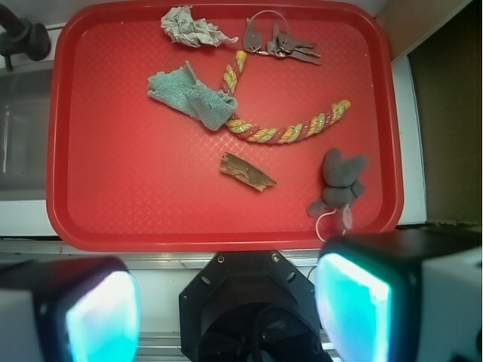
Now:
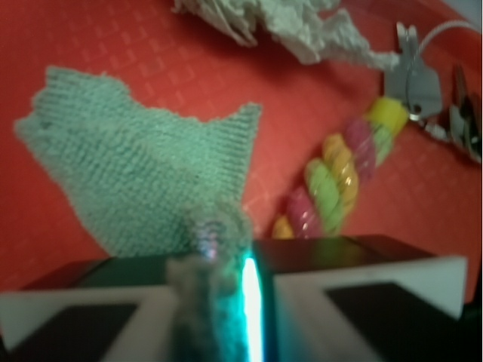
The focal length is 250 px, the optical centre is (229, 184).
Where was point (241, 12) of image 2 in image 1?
[193, 40]
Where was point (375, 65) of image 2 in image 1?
[232, 42]
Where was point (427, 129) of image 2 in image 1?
[260, 53]
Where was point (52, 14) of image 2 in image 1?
[133, 54]
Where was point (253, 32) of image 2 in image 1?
[198, 43]
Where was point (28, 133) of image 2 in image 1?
[146, 90]
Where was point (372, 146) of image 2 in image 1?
[237, 64]
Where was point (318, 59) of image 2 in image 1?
[217, 45]
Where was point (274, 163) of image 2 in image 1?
[215, 78]
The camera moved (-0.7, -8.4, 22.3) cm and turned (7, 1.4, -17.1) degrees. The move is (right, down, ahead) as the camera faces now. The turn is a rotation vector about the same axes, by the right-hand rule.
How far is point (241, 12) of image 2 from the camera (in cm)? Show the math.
Match in image 1: (193, 40)
Lens distortion: too large to triangulate
Estimated depth ≈ 7.4 cm
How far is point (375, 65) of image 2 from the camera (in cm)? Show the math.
Match in image 1: (232, 42)
Lens distortion: too large to triangulate
Estimated depth ≈ 7.6 cm
